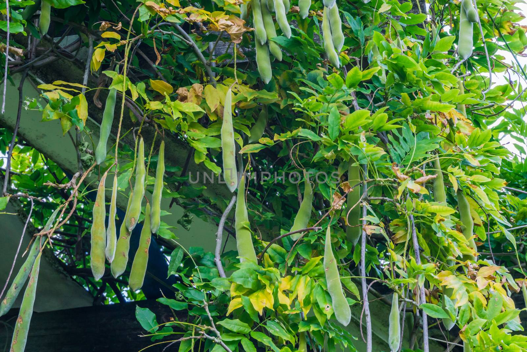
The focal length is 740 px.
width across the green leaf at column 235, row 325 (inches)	0.7
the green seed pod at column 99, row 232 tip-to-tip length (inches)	5.6
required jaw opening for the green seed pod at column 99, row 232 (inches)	0.7
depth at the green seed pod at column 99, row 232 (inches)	39.6
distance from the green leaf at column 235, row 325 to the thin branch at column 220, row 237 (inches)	6.6
